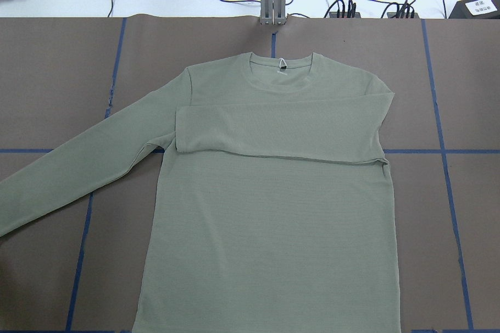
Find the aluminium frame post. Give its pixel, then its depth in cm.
(272, 12), 98.9 cm
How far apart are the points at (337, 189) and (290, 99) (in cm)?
25.9
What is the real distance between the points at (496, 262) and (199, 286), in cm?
62.8
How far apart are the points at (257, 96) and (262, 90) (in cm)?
2.2
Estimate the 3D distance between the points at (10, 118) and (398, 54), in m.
0.980
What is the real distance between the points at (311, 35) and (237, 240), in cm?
58.6
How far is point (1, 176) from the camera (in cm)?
86.6
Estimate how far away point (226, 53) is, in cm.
99.6
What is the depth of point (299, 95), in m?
0.952
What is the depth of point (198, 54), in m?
0.992
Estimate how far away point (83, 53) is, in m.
0.990
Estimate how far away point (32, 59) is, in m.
0.981
